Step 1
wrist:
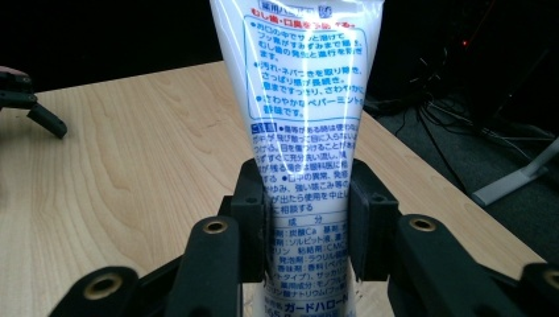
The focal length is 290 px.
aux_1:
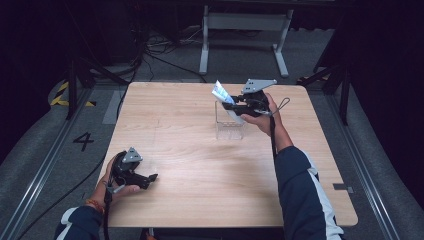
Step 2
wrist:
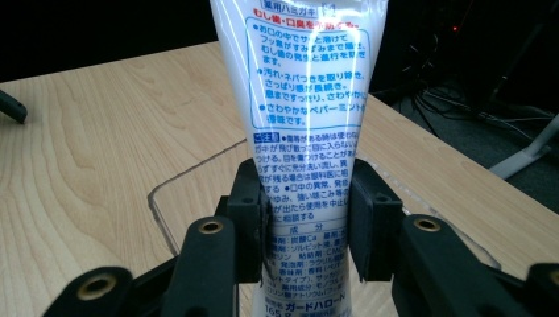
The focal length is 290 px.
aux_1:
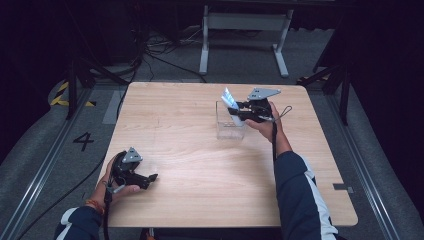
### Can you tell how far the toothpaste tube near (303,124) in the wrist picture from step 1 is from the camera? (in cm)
Approximately 8.1 centimeters

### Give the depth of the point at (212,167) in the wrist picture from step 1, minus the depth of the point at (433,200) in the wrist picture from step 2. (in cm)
6.6 centimeters

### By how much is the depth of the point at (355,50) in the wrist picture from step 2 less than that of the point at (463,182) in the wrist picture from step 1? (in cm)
121.4 centimeters

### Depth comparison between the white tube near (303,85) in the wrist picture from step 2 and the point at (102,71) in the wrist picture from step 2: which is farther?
The point at (102,71) in the wrist picture from step 2

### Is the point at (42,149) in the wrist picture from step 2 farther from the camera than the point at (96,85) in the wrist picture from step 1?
No

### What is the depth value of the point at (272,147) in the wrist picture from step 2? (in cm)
Approximately 8.0 centimeters

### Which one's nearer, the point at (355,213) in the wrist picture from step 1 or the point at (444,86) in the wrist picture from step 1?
The point at (355,213) in the wrist picture from step 1

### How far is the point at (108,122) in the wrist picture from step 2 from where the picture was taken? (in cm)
Approximately 32.7 centimeters

